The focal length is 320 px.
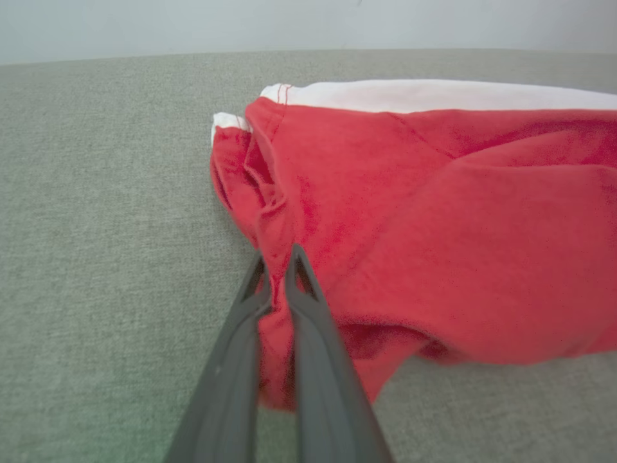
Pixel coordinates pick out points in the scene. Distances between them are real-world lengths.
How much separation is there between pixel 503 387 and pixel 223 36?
0.452 meters

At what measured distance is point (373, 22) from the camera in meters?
0.434

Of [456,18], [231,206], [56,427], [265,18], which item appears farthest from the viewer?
[456,18]

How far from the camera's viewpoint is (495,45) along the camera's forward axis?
49.7 centimetres

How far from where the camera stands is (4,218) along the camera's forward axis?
129 millimetres

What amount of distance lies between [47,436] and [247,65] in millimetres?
259

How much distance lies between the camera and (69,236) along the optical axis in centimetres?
12.9

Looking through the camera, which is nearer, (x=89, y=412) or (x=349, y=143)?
(x=89, y=412)

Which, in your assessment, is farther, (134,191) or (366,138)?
(366,138)

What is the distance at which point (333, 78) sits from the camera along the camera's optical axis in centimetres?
25.4

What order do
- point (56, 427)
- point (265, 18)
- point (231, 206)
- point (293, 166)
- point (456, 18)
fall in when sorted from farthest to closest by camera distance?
point (456, 18), point (265, 18), point (293, 166), point (231, 206), point (56, 427)

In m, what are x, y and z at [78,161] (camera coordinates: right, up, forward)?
(-0.124, 0.038, 0.157)

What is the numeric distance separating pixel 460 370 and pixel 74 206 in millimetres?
184

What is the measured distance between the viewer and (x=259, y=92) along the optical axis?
22.4 cm

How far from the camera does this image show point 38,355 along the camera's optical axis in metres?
0.101

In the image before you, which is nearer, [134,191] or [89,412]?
[89,412]

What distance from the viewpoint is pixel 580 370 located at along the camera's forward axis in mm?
136

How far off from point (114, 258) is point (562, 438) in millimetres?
191

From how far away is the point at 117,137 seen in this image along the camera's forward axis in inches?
6.81

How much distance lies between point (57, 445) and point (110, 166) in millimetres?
128

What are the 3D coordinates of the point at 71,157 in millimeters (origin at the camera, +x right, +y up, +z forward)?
(-129, 41, 158)

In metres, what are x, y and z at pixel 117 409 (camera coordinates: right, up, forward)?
(-0.065, -0.061, 0.097)

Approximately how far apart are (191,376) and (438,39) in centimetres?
53.9
